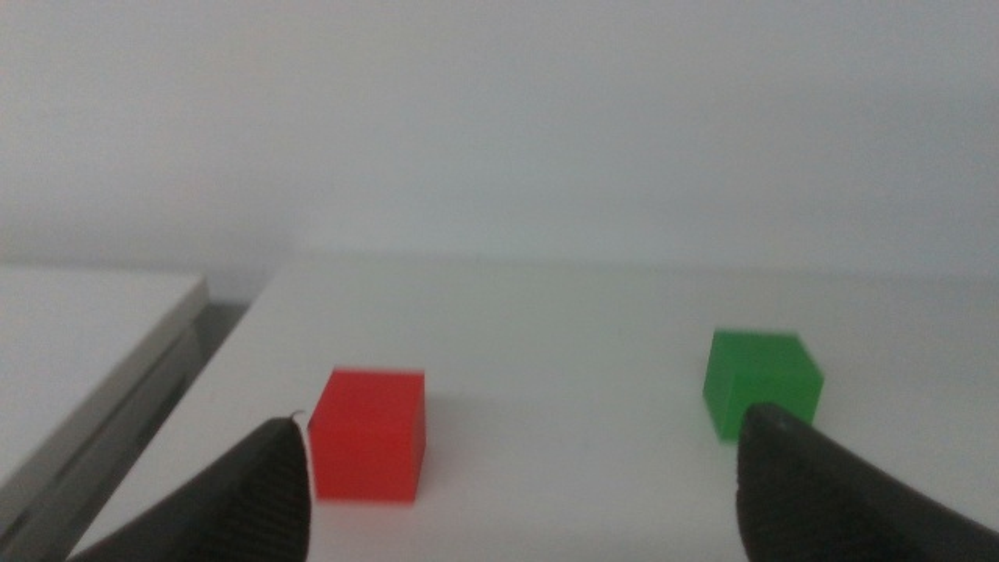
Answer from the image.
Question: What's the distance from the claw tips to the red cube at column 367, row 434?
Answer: about 0.236 m

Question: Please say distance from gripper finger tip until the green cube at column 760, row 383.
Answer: about 0.317 m

